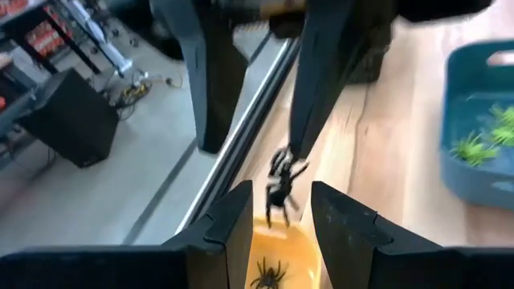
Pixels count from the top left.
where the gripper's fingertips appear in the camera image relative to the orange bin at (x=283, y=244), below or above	Above
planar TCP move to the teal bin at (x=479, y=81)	Right by 214 mm and up by 28 mm
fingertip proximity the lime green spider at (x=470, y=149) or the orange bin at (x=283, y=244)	The orange bin
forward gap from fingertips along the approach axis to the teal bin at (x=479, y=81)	175 mm
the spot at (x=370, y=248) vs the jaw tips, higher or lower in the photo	Lower
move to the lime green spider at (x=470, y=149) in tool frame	Right by 181 mm, down by 27 mm and forward by 123 mm
